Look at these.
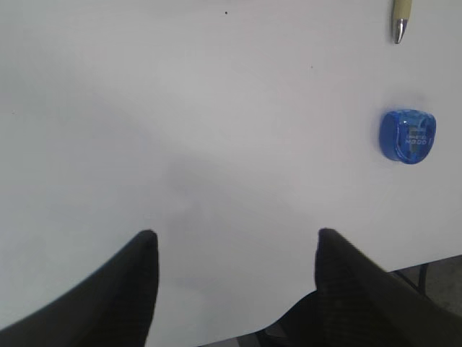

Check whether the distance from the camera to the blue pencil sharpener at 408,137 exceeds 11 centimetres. yes
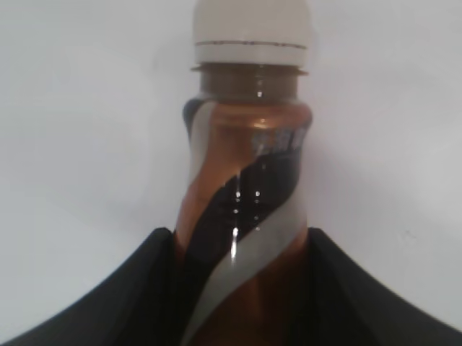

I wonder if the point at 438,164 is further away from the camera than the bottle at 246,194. yes
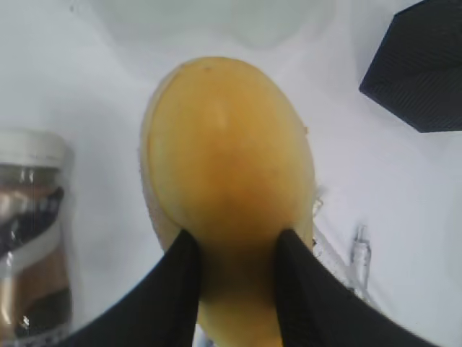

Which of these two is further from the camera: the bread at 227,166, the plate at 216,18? the plate
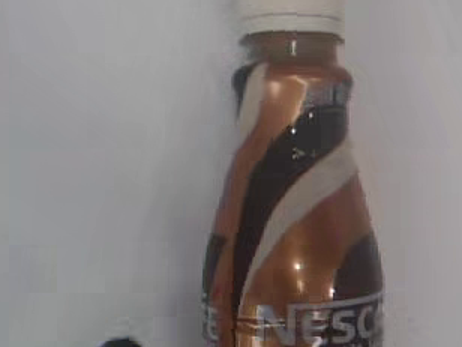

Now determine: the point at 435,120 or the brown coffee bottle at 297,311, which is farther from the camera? the point at 435,120
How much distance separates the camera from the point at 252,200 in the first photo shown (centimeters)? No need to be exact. approximately 26 centimetres
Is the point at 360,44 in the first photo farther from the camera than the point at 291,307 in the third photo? yes
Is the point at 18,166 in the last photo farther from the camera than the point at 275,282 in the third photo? yes
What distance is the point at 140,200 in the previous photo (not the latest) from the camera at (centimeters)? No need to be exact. approximately 23 centimetres
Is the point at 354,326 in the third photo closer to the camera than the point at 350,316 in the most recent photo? yes
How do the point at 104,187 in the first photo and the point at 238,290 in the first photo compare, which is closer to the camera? the point at 104,187 in the first photo
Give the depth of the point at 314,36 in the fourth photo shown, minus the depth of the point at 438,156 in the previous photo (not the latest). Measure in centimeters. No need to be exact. -8 centimetres
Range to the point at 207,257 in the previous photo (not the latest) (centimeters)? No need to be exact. approximately 11 centimetres
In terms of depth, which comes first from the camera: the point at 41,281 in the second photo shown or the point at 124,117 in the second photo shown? the point at 124,117 in the second photo shown
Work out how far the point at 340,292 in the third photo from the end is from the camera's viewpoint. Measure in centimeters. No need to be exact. approximately 8 centimetres
